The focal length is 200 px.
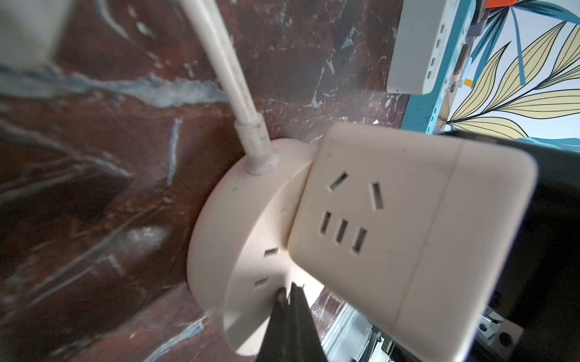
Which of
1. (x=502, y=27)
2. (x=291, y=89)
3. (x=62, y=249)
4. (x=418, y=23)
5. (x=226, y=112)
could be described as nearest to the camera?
(x=62, y=249)

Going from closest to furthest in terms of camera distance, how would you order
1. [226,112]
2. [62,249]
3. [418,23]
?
[62,249], [226,112], [418,23]

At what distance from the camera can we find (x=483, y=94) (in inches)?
24.67

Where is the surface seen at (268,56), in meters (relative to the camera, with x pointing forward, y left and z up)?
(0.084, 0.009, 0.048)

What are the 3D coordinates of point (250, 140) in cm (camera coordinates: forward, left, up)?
(7.1, 1.4, 1.3)

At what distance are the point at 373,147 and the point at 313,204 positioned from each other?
28 millimetres

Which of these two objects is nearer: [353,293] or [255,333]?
[353,293]

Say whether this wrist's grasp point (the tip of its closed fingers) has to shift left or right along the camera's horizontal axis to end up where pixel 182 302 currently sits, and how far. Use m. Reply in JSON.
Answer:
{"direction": "left", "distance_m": 0.048}

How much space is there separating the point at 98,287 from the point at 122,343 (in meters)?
0.028

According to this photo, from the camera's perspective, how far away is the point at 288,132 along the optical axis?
0.109 meters

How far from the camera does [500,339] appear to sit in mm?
97

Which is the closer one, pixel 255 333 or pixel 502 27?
pixel 255 333

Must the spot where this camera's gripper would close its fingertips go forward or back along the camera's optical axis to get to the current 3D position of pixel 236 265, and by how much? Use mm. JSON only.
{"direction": "back", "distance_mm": 27}

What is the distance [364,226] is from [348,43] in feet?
0.366

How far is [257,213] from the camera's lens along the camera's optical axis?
7.0 cm

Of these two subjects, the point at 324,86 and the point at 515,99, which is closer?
the point at 324,86

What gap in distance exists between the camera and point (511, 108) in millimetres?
596

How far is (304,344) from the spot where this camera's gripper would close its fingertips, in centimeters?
3.3

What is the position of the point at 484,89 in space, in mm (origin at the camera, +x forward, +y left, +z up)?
(623, -600, 263)

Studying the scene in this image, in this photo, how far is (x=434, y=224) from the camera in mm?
52

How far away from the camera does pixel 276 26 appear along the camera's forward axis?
3.27 inches

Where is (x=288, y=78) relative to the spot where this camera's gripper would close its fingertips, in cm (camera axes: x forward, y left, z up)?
(0.2, 0.0, 9.6)

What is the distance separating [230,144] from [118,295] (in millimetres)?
63

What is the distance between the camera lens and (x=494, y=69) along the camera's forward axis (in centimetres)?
59.4

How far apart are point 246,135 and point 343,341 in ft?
1.619

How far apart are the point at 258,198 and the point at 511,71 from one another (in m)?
0.863

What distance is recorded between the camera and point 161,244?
0.075 metres
